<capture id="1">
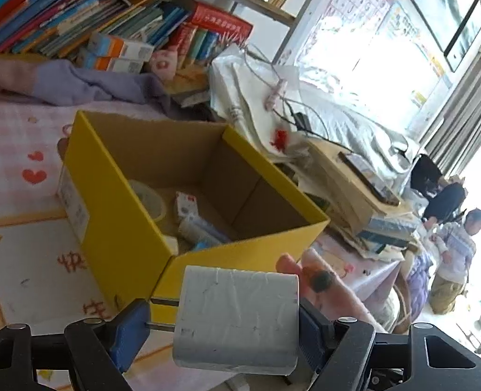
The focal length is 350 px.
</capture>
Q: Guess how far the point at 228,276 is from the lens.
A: 13.4 cm.
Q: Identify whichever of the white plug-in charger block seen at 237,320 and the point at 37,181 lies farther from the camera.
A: The point at 37,181.
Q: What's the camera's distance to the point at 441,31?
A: 206.0 cm.
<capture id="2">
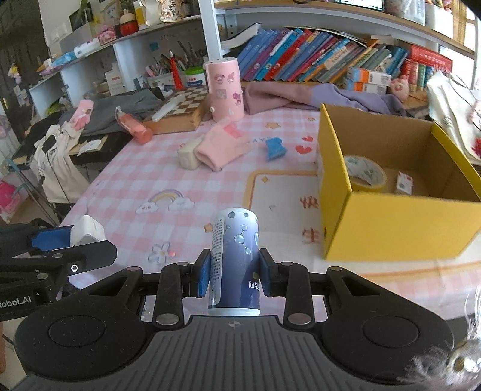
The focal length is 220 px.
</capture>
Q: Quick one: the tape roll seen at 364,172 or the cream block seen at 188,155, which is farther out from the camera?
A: The cream block.
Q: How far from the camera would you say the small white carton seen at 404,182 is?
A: 30.8 cm.
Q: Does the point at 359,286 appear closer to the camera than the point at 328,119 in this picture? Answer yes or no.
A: Yes.
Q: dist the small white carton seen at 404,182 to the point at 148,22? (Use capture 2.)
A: 76.2 cm.
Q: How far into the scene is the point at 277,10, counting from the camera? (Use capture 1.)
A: 85.4 cm.
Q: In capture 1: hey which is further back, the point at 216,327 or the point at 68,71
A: The point at 68,71.
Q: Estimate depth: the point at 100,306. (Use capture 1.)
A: 29.8 cm.
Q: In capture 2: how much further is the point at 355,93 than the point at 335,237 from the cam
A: 32.6 cm.
